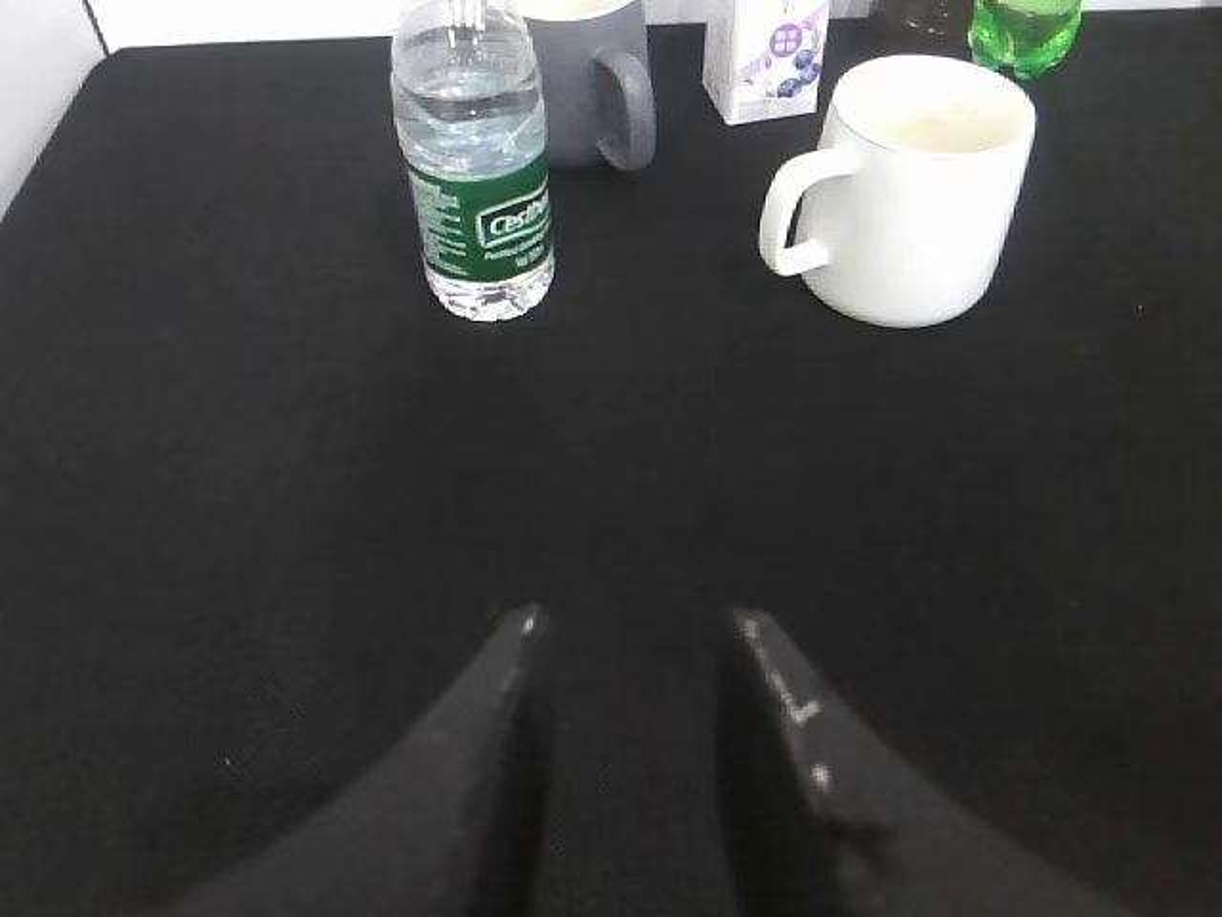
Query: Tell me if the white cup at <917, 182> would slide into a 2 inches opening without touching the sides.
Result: no
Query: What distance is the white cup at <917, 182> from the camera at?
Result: Looks like 36.9 centimeters.
